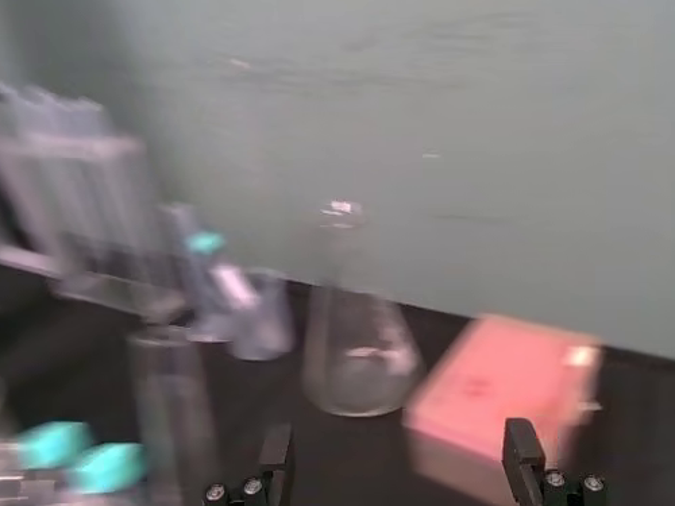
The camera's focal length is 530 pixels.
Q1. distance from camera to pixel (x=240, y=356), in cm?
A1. 46.0 centimetres

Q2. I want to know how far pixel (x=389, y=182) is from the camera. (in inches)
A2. 22.5 inches

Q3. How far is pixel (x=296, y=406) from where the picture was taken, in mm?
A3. 407 millimetres

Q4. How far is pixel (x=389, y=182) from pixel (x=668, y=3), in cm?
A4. 29.2 centimetres

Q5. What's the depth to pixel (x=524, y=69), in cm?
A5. 45.3 centimetres

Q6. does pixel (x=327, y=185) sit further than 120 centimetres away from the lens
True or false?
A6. False

